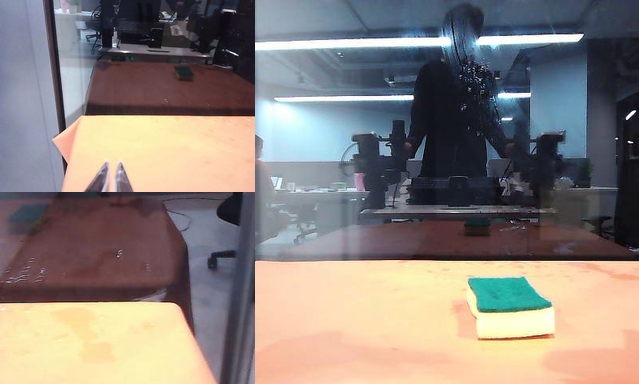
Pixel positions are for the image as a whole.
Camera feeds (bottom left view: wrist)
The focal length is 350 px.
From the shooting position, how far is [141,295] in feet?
1.83

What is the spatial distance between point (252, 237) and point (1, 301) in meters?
0.39

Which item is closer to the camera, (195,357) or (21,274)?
(195,357)

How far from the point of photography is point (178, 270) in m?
0.62

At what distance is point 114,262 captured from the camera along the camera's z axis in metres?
0.64

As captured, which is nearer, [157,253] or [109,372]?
[109,372]

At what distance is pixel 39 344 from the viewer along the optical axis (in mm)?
433

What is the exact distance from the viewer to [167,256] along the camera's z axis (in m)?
0.66

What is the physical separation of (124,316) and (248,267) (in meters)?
0.22

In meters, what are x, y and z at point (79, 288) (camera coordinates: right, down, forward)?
(-0.077, 0.001, 0.563)

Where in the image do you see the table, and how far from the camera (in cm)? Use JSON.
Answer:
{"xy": [85, 367], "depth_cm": 39.8}

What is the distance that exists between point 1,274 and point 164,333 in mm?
317

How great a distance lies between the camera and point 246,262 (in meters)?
0.57

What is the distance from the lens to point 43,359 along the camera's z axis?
1.344 ft

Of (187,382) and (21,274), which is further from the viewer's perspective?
(21,274)

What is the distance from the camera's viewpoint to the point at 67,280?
0.58 m

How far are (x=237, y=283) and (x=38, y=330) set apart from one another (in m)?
0.33

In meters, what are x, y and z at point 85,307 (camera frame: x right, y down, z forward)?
(-0.060, 0.028, 0.504)
